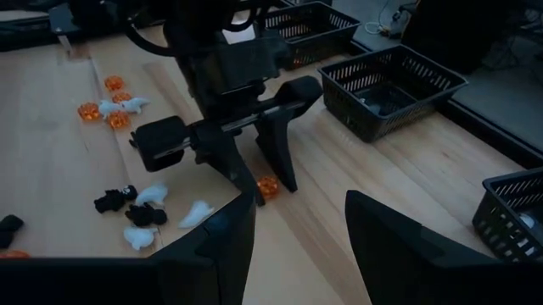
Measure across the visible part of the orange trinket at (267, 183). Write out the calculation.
Real span ≈ 2.2 cm
Opposite edges: (264, 177), (274, 196)
Apparent span = sqrt((274 - 264)^2 + (196 - 177)^2) = 21 px
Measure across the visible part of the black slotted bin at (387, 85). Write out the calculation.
Real span ≈ 15.7 cm
Opposite edges: (331, 112), (435, 62)
Apparent span = sqrt((435 - 331)^2 + (112 - 62)^2) = 115 px
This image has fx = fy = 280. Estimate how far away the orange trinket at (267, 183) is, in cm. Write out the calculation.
Distance = focal length * real span / apparent span = 280 * 2.2 / 21 = 29.3 cm
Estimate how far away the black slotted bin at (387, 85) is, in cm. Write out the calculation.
Distance = focal length * real span / apparent span = 280 * 15.7 / 115 = 38.2 cm
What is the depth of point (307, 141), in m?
0.326
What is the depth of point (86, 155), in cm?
29.4
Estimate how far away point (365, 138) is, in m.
0.325
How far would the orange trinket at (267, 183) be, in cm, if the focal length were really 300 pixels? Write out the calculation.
Distance = focal length * real span / apparent span = 300 * 2.2 / 21 = 31.4 cm
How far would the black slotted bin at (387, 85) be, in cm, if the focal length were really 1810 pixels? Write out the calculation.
Distance = focal length * real span / apparent span = 1810 * 15.7 / 115 = 247.1 cm
